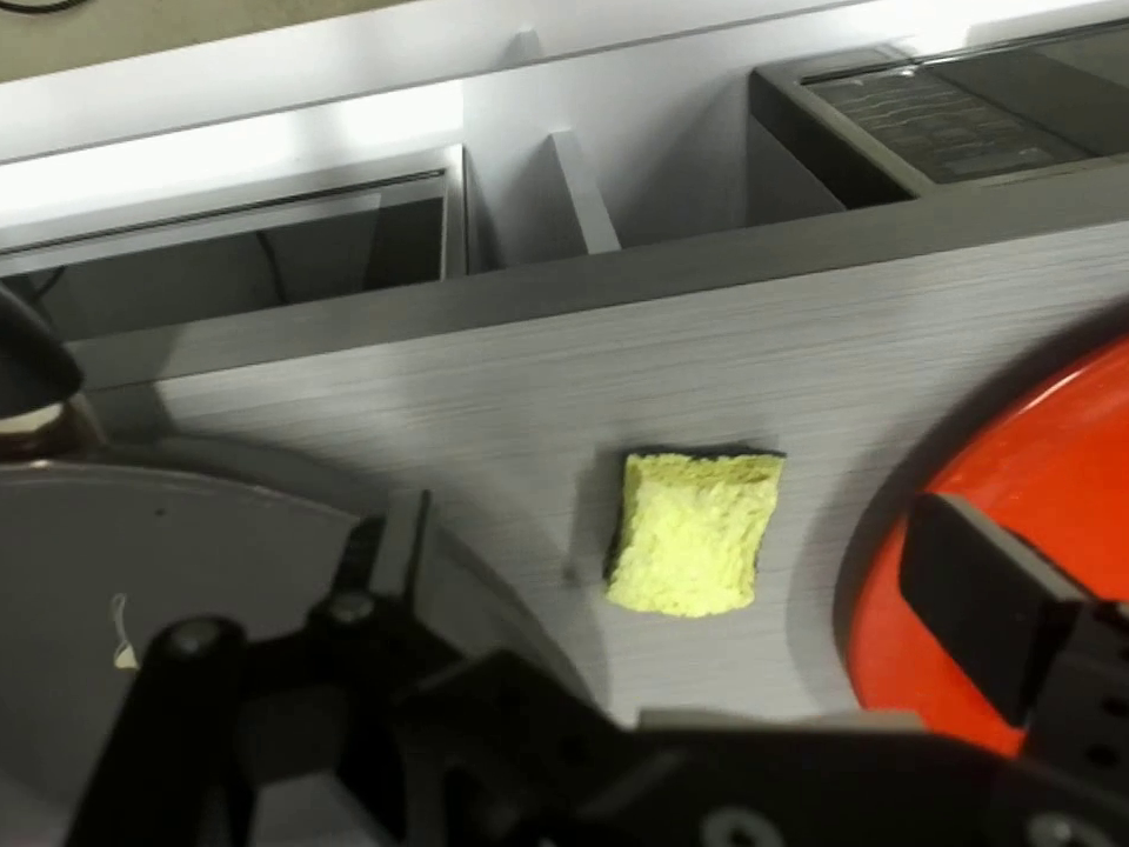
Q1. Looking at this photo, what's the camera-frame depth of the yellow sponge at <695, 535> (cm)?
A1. 29.3 cm

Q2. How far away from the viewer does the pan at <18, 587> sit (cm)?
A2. 32.0 cm

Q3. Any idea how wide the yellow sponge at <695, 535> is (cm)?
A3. 5.1 cm

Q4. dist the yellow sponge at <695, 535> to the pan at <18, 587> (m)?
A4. 0.248 m

